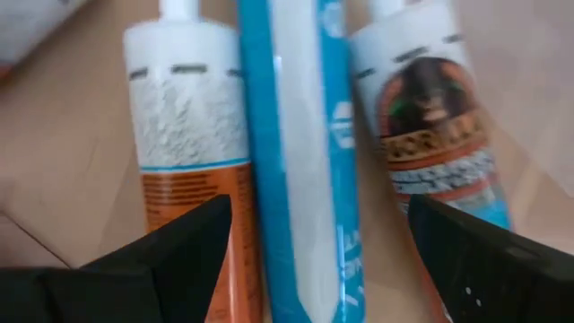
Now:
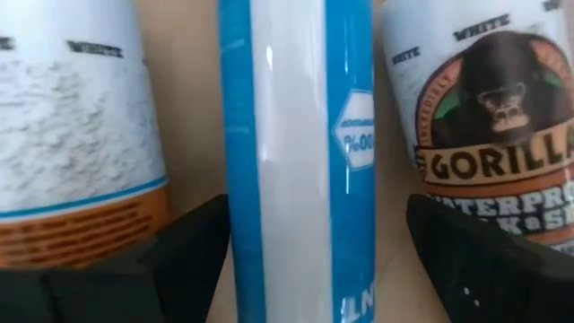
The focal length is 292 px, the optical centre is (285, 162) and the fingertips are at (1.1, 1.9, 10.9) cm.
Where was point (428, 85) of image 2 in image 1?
[382, 93]
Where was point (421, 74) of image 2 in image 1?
[377, 86]
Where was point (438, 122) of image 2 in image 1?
[391, 118]
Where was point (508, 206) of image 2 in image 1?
[440, 171]
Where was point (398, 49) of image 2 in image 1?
[360, 70]
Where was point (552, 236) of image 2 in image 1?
[469, 188]
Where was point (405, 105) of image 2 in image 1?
[369, 108]
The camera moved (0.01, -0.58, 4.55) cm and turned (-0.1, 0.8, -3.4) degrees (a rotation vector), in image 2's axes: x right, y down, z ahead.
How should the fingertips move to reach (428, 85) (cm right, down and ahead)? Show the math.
In image 1: (382, 93)
Lens distortion: small
With the camera's turn undone = (382, 93) rotated by (0.1, -0.8, 3.4) degrees = (381, 99)
Disparity in x = 381 − 428 = -47 px
Pixels from centre = 381 − 285 = 96 px
Depth = (focal length × move right − pixels from centre × move ahead) ÷ disparity = (292 × 0.01 − 96 × 4.55) ÷ (-47) = (2.92 − 436.8) ÷ (-47) = -433.88 ÷ (-47) = 9.2 cm
Right of the camera = (x − centre x) × depth ÷ focal length = (428 − 285) × 9.2 ÷ 292 = 4.5 cm
Down from the camera = (y − centre y) × depth ÷ focal length = (85 − 162) × 9.2 ÷ 292 = -2.4 cm
Offset = (right, down, depth) − fingertips = (4.5, -2.4, 9.2) − (1.1, 1.9, 10.9) = (3.4, -4.3, -1.7) cm
Between the fingers? no
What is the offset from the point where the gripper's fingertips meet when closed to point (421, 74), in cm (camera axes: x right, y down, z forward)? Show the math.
In image 1: (377, 86)
Lens distortion: small
With the camera's turn undone = (377, 86) rotated by (0.1, -0.8, 3.4) degrees = (377, 91)
Disparity in x = 377 − 421 = -44 px
Pixels from centre = 377 − 285 = 92 px
Depth = (focal length × move right − pixels from centre × move ahead) ÷ disparity = (292 × 0.01 − 92 × 4.55) ÷ (-44) = (2.92 − 418.6) ÷ (-44) = -415.68 ÷ (-44) = 9.4 cm
Right of the camera = (x − centre x) × depth ÷ focal length = (421 − 285) × 9.4 ÷ 292 = 4.4 cm
Down from the camera = (y − centre y) × depth ÷ focal length = (74 − 162) × 9.4 ÷ 292 = -2.8 cm
Offset = (right, down, depth) − fingertips = (4.4, -2.8, 9.4) − (1.1, 1.9, 10.9) = (3.3, -4.7, -1.5) cm
Between the fingers? no
